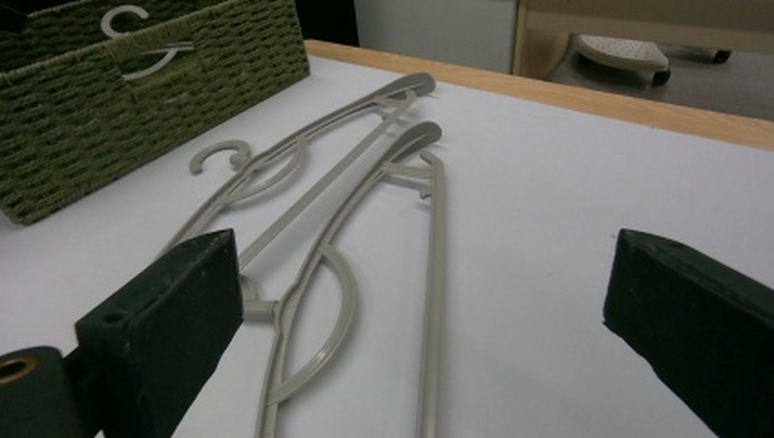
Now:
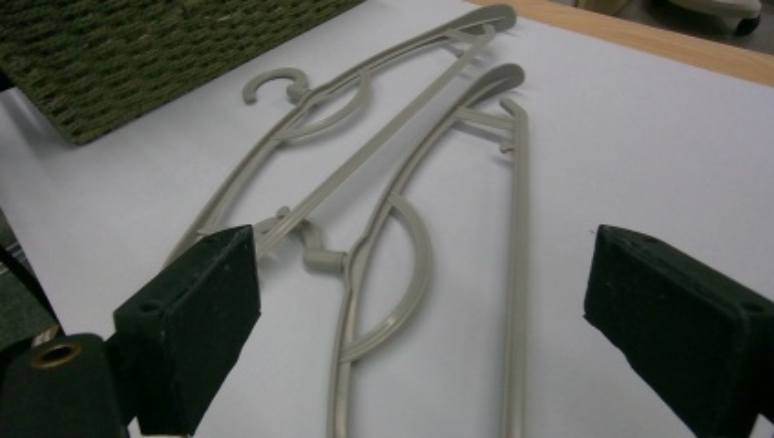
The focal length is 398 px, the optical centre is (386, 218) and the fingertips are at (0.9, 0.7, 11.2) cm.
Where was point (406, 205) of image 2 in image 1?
[335, 253]
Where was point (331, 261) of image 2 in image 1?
[263, 310]
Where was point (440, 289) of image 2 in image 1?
[365, 328]
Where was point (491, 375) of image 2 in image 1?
[413, 402]
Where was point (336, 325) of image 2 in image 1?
[265, 370]
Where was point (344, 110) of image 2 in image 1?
[282, 171]
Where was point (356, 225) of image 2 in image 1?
[288, 276]
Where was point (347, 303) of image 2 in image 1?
[277, 348]
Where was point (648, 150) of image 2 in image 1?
[555, 187]
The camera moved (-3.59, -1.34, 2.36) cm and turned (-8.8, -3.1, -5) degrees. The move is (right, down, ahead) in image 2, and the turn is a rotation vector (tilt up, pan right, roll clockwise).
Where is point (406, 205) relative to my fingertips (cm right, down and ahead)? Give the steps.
Match in image 1: (335, 253)
Lens distortion: small
Without the rotation = (335, 253) rotated by (8.8, 3.1, 5) degrees = (357, 188)
Parallax in x = 357 − 406 = -49 px
Pixels from centre = 357 − 386 = -29 px
Depth = (focal length × move right − pixels from centre × move ahead) ÷ parallax = (398 × (-3.59) − (-29) × 2.36) ÷ (-49) = (-1428.82 − (-68.44)) ÷ (-49) = -1360.38 ÷ (-49) = 27.8 cm
Right of the camera = (x − centre x) × depth ÷ focal length = (406 − 386) × 27.8 ÷ 398 = 1.4 cm
Down from the camera = (y − centre y) × depth ÷ focal length = (205 − 218) × 27.8 ÷ 398 = -0.9 cm
Offset = (right, down, depth) − fingertips = (1.4, -0.9, 27.8) − (0.9, 0.7, 11.2) = (0.5, -1.6, 16.6) cm
Between the fingers? no
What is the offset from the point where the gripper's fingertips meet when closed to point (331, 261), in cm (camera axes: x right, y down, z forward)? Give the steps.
Match in image 1: (263, 310)
Lens distortion: small
Without the rotation = (263, 310) rotated by (8.8, 3.1, 5) degrees = (284, 237)
Parallax in x = 284 − 331 = -47 px
Pixels from centre = 284 − 386 = -102 px
Depth = (focal length × move right − pixels from centre × move ahead) ÷ parallax = (398 × (-3.59) − (-102) × 2.36) ÷ (-47) = (-1428.82 − (-240.72)) ÷ (-47) = -1188.1 ÷ (-47) = 25.3 cm
Right of the camera = (x − centre x) × depth ÷ focal length = (331 − 386) × 25.3 ÷ 398 = -3.5 cm
Down from the camera = (y − centre y) × depth ÷ focal length = (261 − 218) × 25.3 ÷ 398 = 2.7 cm
Offset = (right, down, depth) − fingertips = (-3.5, 2.7, 25.3) − (0.9, 0.7, 11.2) = (-4.4, 2.0, 14.1) cm
Between the fingers? no
